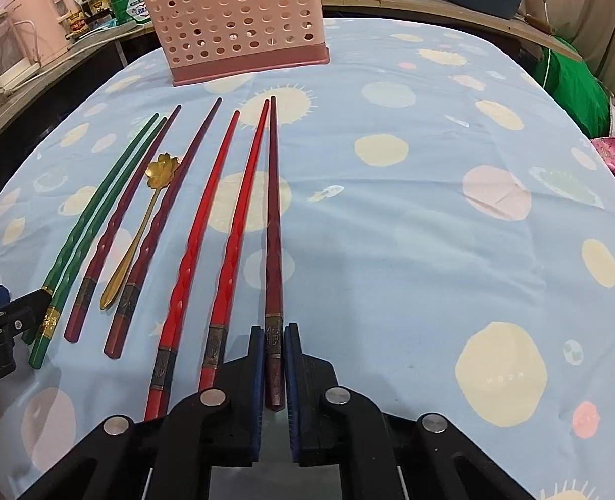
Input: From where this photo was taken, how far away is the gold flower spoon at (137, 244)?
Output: approximately 16.6 cm
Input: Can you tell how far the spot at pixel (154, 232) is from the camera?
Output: approximately 16.6 cm
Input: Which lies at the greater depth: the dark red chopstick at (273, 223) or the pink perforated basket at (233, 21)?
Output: the pink perforated basket
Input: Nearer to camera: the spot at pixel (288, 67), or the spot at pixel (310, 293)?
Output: the spot at pixel (310, 293)
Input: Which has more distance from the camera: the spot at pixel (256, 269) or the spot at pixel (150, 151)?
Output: the spot at pixel (150, 151)
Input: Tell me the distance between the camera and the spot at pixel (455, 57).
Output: approximately 30.9 cm
